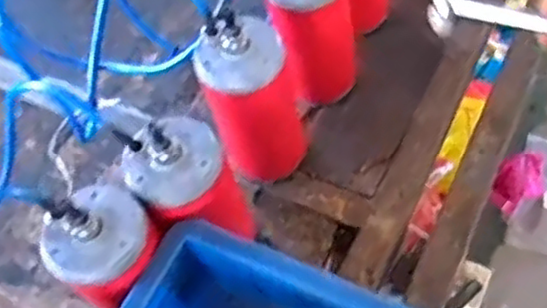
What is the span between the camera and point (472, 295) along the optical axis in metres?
0.73

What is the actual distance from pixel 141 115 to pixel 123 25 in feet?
0.38

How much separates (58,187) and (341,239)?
0.29 meters

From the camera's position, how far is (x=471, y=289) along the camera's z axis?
73.1 centimetres

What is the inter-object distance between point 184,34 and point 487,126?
346 millimetres

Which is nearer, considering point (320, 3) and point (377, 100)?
point (320, 3)

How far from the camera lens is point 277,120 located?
665 mm

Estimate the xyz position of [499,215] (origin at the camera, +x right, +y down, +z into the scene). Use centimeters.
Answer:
(46.7, 12.8, 142.6)

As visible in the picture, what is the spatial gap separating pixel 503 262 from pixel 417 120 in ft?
2.46

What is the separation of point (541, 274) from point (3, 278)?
1.05 m

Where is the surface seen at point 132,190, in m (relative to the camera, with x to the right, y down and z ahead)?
(-0.102, 0.027, 0.546)

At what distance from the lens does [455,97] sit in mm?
747

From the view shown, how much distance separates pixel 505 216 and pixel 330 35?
0.88m

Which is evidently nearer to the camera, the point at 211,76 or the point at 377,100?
the point at 211,76

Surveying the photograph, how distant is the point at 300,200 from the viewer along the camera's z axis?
71.6cm

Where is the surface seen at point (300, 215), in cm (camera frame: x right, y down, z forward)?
(2.8, 6.1, 70.3)

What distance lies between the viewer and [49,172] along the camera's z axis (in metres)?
0.76

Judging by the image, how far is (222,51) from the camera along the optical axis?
59.1 centimetres

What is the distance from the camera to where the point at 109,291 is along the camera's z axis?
1.849ft

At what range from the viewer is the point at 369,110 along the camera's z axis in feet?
2.45
